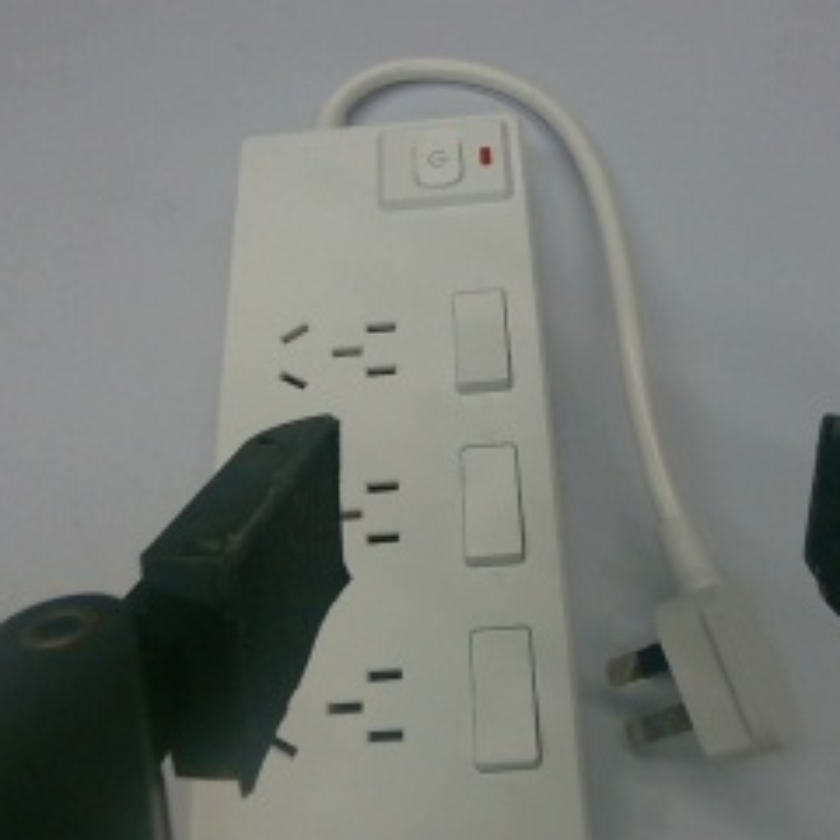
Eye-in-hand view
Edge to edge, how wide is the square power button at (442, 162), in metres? 0.037m
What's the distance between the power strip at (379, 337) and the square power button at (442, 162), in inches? 2.3in
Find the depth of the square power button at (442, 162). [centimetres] 22.2cm
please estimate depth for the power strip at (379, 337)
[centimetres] 20.3cm
